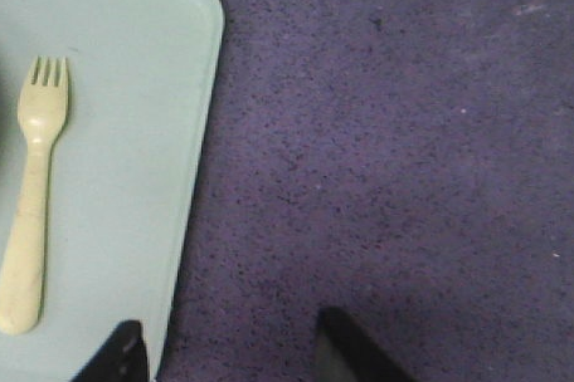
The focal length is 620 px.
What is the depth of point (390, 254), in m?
0.359
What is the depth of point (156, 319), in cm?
32.1
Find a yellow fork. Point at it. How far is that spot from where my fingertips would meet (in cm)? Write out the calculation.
Where the fingertips would meet: pixel (241, 361), depth ≈ 11.7 cm
Yellow fork: pixel (43, 98), depth ≈ 35.0 cm
Ahead = object depth − fingertip depth = 35.0 − 11.7 = 23.3 cm
Right of the fingertips ≈ -10.5 cm
Down from the fingertips ≈ -8.4 cm
Distance = √(ahead² + right² + down²) = √(23.3² + (-10.5)² + (-8.4)²) = 26.9 cm
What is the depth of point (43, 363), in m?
0.312
